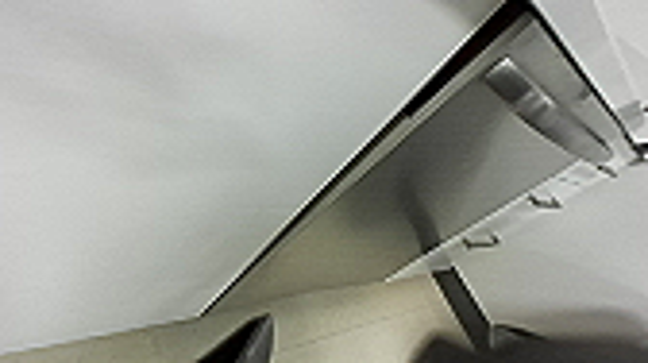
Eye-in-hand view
In this photo, does the point at <48, 48> lie less than 0.31 m from the point the shot was taken from? Format: JSON
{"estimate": true}
Not the pixel distance, the real one: how far is the point at <584, 310> from the point at <341, 63> in meters? Roughly is fine. Format: JSON
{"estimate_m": 1.34}
Find the distance between the point at <349, 299> and the camera. Use meters. Roughly is fine. Format: JSON
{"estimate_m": 1.14}
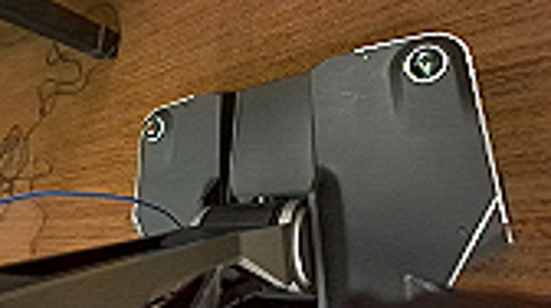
In this photo, does the point at <437, 237> lie less than 0.2 m from the point the shot was taken from? Format: JSON
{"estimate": false}
Not the pixel distance, the real one: how far is the point at <54, 263> from the point at <290, 237> in meters? Roughly is fine. Format: JSON
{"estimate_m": 0.25}
Find the distance between the point at <460, 83> and the camera. Use meters. Roughly is fine. Format: JSON
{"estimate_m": 0.41}
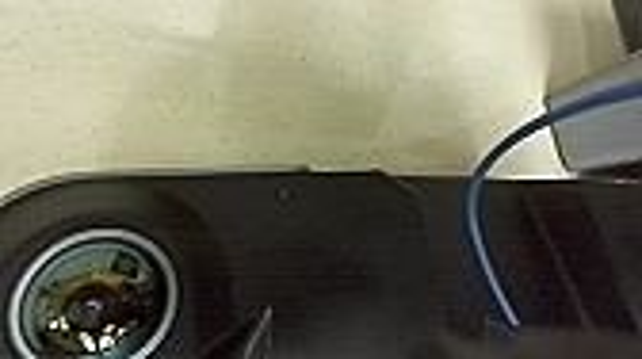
In this photo, does the point at <422, 169> lie less than 0.92 m from the point the shot was taken from? Format: JSON
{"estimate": true}
Not the pixel distance, the real one: how far is the point at <292, 139> from the point at <208, 269> in meters? Roughly is fine. Format: JSON
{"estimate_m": 0.38}
Find the distance between the point at <437, 32> and the camera. Use meters. Roughly is fine. Format: JSON
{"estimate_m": 0.71}
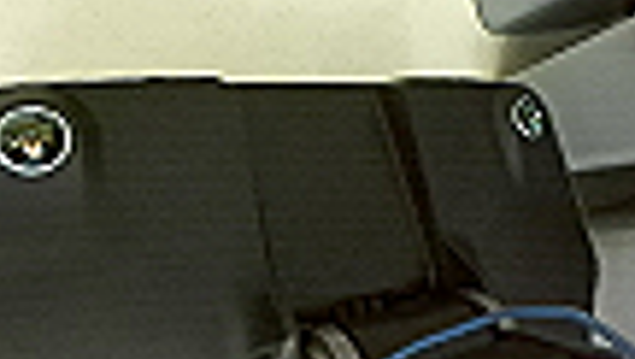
In this photo, does the point at <461, 50> lie less than 1.6 m from the point the shot was taken from? Format: JSON
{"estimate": true}
Not the pixel distance, the real one: how far is the point at <120, 114> from the point at <55, 214> in meters? Roughly is fine. Format: JSON
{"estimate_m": 0.10}
Find the distance between the point at <361, 26> and the camera. Use meters. Roughly is fine. Format: JSON
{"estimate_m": 0.94}
